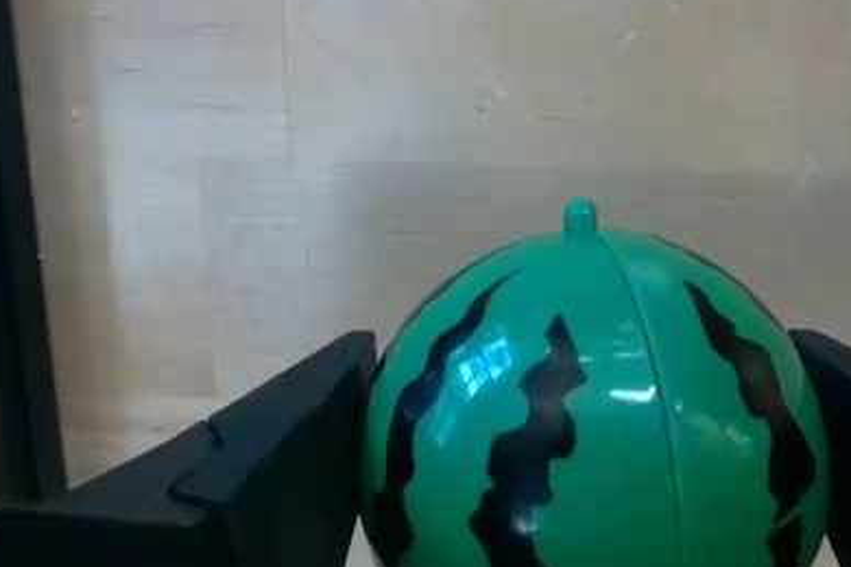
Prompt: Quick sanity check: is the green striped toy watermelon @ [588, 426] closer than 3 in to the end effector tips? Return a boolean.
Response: true

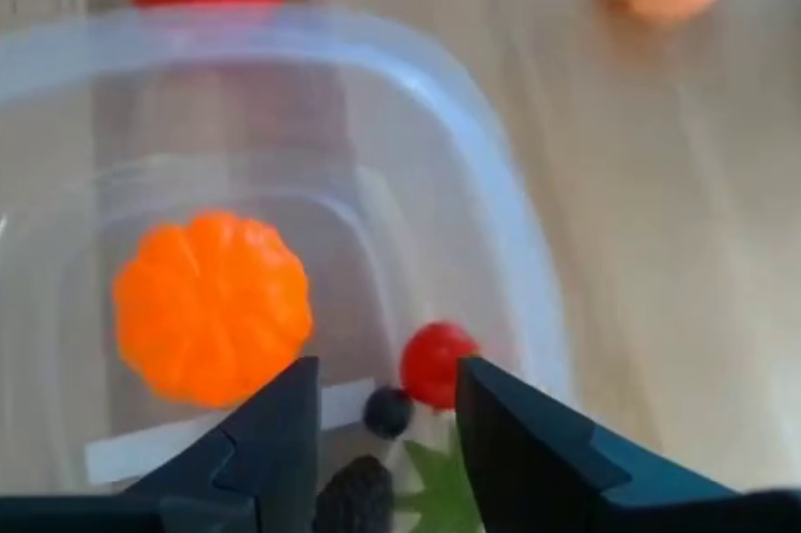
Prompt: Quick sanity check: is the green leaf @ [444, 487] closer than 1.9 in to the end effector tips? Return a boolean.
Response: false

